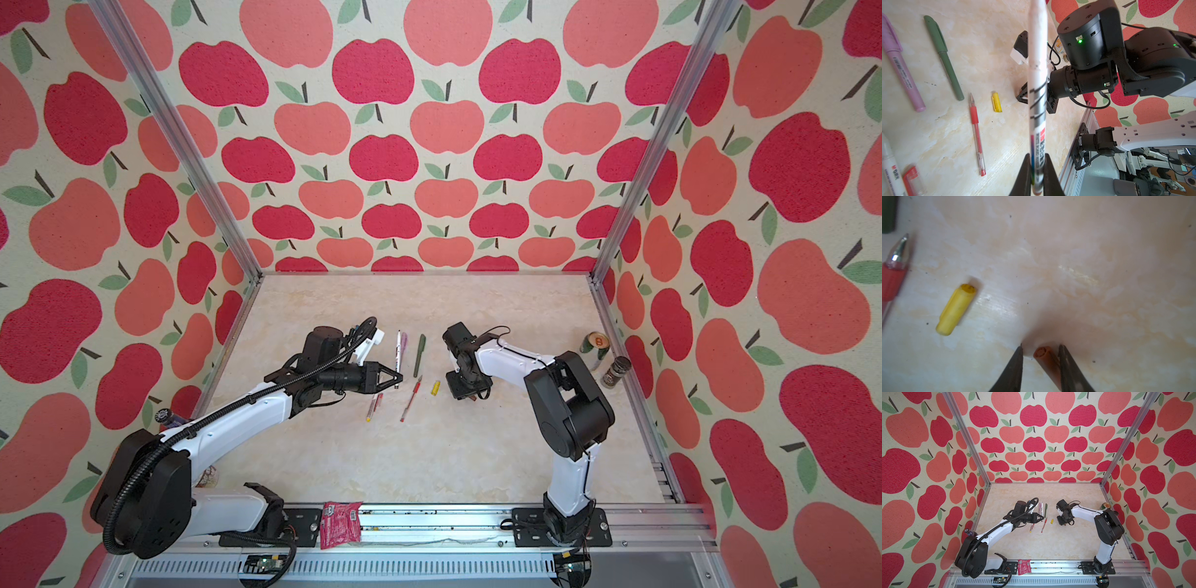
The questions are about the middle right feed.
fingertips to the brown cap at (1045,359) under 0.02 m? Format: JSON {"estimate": true}
